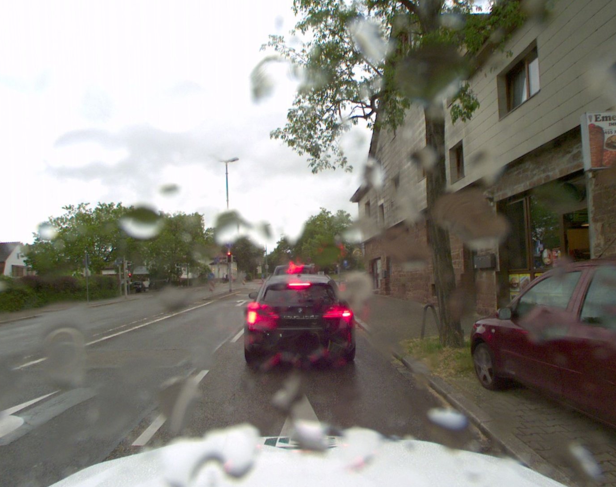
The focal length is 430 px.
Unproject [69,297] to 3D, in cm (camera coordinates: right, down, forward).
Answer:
(-1564, 351, 2750)

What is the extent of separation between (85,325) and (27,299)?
1248cm

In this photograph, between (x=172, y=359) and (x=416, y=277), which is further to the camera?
(x=416, y=277)

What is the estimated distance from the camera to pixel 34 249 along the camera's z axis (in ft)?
189

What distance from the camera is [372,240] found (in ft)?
85.4

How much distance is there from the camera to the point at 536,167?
9599 mm

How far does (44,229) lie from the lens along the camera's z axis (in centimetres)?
5533

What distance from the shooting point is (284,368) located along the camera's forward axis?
6.50 metres

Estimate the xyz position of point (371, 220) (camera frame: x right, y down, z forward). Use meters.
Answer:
(3.58, -1.25, 25.11)

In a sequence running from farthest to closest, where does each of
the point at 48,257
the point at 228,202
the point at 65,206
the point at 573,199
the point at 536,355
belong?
the point at 65,206 → the point at 48,257 → the point at 228,202 → the point at 573,199 → the point at 536,355

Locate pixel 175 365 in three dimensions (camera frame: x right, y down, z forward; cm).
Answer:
(-224, 203, 708)

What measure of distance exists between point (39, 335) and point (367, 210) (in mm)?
19403

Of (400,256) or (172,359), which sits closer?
(172,359)

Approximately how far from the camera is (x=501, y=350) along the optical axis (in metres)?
4.72

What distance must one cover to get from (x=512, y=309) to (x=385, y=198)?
57.0 feet

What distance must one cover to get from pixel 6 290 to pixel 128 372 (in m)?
19.4

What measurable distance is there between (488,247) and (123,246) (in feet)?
174

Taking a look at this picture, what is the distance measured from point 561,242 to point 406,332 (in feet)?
14.7

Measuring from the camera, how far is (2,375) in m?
6.50

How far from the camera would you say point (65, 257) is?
165 feet

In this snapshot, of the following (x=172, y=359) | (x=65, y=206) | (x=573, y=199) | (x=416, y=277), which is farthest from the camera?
(x=65, y=206)

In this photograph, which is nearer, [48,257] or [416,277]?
[416,277]

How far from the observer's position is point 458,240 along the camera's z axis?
44.7 feet
